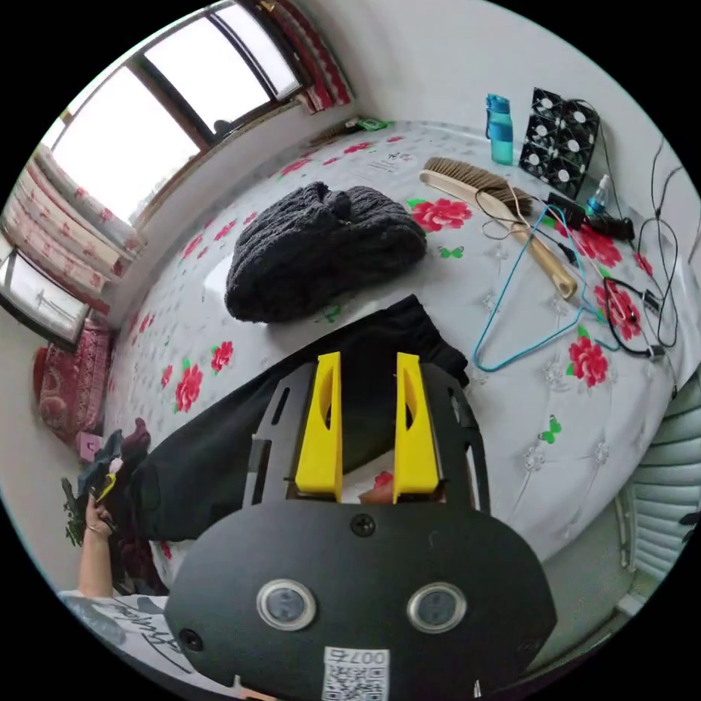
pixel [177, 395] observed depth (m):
0.529
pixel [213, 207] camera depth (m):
1.219
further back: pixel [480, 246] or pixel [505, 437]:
pixel [480, 246]
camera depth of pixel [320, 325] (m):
0.423
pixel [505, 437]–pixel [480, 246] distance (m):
0.374
